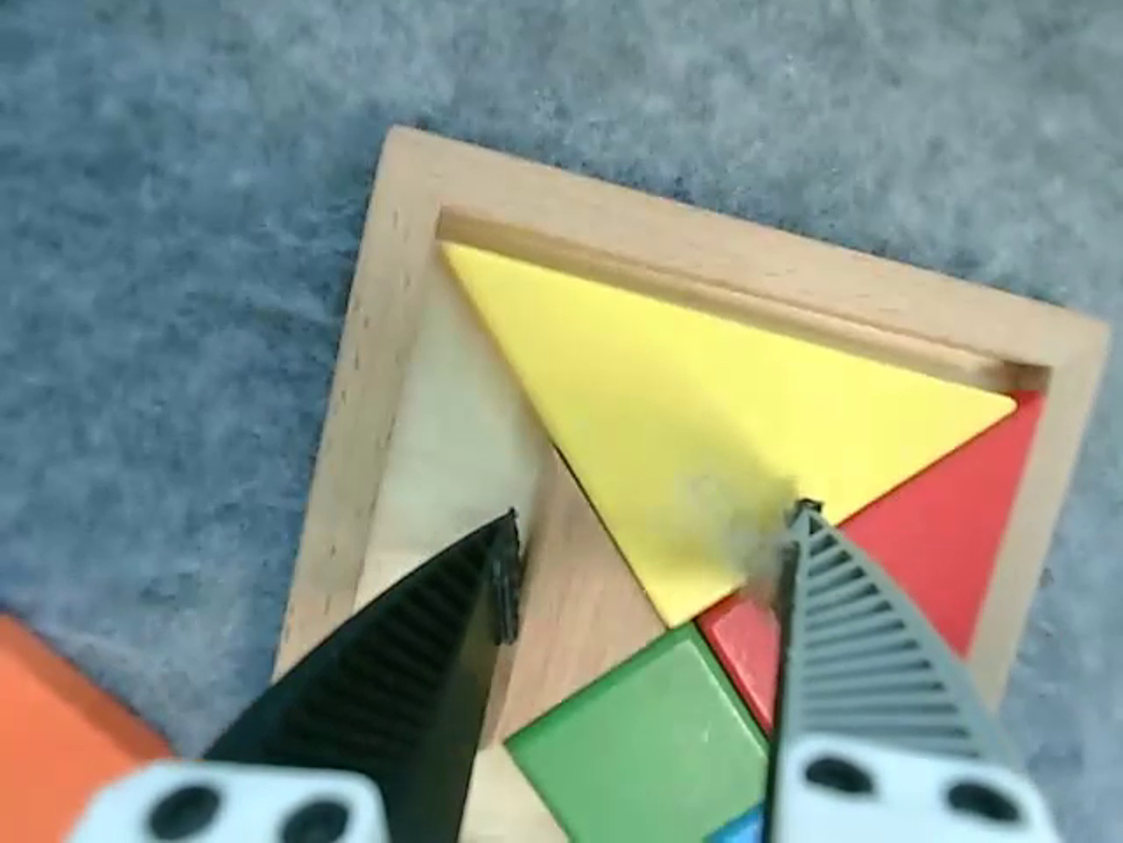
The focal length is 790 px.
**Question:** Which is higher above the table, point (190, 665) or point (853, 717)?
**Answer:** Point (853, 717)

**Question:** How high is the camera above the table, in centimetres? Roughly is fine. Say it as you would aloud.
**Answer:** Twelve centimetres

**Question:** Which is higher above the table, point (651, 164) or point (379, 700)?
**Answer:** Point (379, 700)

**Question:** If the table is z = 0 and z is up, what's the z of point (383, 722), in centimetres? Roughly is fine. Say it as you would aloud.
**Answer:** Four centimetres

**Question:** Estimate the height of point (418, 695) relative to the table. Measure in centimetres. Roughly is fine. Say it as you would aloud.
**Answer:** Three centimetres

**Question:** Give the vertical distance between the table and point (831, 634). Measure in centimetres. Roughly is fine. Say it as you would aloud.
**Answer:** Four centimetres

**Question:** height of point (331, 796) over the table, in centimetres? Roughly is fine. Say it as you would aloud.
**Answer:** Five centimetres

